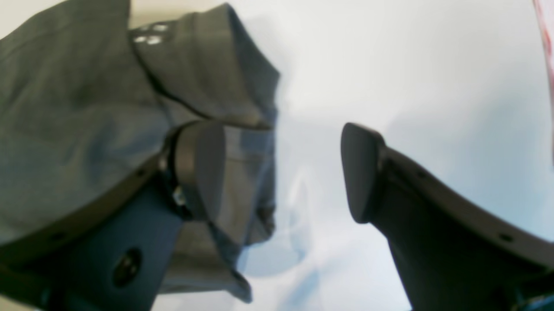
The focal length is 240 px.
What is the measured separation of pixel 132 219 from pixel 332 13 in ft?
0.581

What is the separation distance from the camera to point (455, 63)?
187 mm

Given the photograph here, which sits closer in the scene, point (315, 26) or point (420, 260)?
point (420, 260)

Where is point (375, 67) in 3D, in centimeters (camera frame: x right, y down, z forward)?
(7.4, -6.7, 17.9)

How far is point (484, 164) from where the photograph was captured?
20.2cm

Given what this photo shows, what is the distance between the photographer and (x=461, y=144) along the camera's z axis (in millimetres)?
197

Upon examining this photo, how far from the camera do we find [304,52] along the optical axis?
0.170m

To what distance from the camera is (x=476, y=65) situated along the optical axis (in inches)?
7.44

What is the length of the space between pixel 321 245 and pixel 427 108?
139 millimetres

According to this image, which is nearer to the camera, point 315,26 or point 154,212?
point 154,212

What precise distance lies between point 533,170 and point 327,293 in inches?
8.45

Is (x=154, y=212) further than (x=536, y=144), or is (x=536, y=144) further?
(x=536, y=144)

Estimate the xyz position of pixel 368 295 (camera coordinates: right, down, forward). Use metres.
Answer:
(0.079, 0.121, 0.205)

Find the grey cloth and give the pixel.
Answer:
[78, 112]

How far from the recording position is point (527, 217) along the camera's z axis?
8.49 inches

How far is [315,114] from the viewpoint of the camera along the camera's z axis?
6.99 inches

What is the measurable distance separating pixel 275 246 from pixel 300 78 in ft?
0.429

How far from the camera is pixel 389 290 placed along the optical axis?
0.206 m
